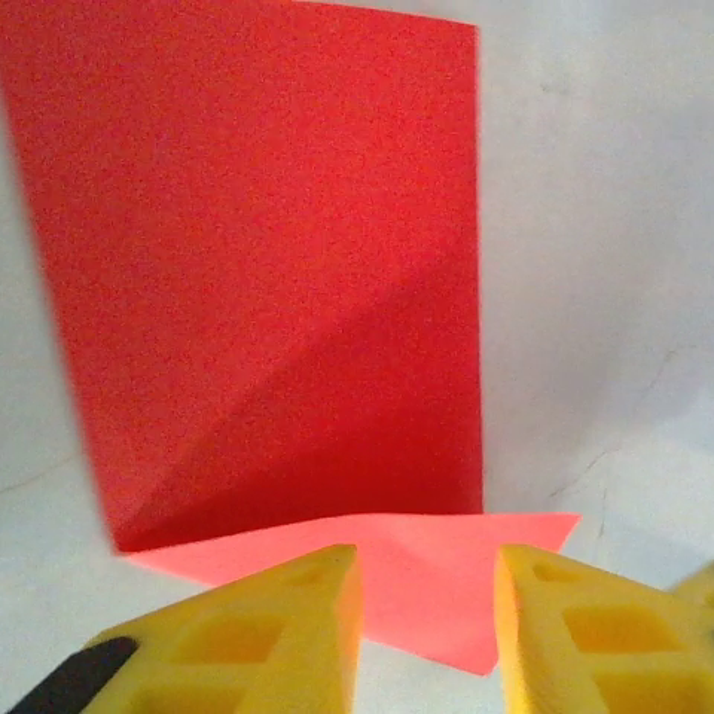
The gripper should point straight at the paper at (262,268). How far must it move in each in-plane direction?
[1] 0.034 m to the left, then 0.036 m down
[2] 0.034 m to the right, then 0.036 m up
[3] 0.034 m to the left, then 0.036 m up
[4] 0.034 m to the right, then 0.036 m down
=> 3
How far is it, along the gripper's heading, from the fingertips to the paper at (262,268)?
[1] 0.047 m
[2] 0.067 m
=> 1
